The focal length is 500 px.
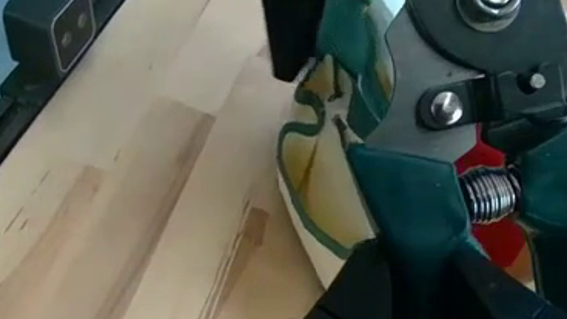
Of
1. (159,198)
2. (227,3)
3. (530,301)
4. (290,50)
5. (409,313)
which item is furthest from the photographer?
(227,3)

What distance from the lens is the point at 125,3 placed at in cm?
40.0

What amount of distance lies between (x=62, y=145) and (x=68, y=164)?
0.01 meters

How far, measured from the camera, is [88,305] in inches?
11.23

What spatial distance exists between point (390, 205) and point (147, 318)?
22.7 centimetres

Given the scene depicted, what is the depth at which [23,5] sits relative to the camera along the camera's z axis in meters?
0.31

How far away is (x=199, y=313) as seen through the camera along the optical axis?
297mm

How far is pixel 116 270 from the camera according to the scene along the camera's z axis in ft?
0.98

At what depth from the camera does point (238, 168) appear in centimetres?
35.3

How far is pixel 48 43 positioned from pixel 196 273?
15.7 cm

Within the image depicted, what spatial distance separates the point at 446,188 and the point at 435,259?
0.01 m

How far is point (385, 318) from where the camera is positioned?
0.239 feet

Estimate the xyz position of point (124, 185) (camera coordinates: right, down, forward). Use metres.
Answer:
(-0.095, 0.016, 0.326)

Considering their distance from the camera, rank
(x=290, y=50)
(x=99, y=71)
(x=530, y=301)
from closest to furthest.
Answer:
(x=530, y=301), (x=290, y=50), (x=99, y=71)

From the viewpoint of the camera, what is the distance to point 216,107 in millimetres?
374

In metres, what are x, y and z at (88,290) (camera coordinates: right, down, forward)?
(-0.103, 0.071, 0.289)

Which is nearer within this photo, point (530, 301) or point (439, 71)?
point (530, 301)

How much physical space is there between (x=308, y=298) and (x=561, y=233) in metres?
0.23

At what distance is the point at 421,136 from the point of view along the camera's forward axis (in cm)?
10.5

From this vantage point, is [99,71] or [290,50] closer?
[290,50]

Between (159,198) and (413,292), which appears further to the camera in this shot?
(159,198)

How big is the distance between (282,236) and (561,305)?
243 mm

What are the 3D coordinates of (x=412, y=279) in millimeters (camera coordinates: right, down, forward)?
(25, 23, 93)
